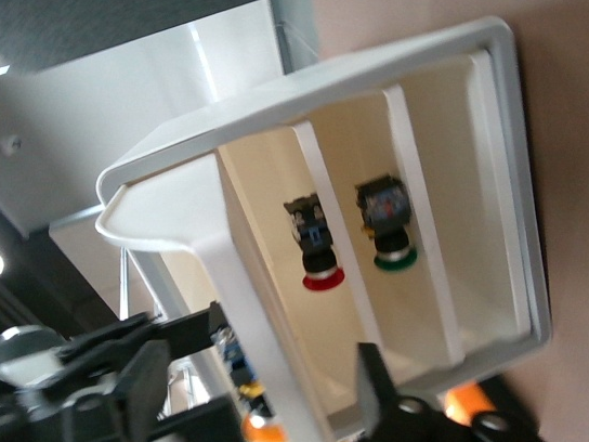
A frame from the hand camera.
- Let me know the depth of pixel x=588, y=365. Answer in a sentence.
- I'd estimate 34.0 cm.
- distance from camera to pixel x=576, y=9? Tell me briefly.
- Estimated at 23.7 cm.
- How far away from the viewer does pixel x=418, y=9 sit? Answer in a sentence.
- The depth is 38.8 cm.
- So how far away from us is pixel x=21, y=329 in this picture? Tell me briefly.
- Depth: 28.3 cm.
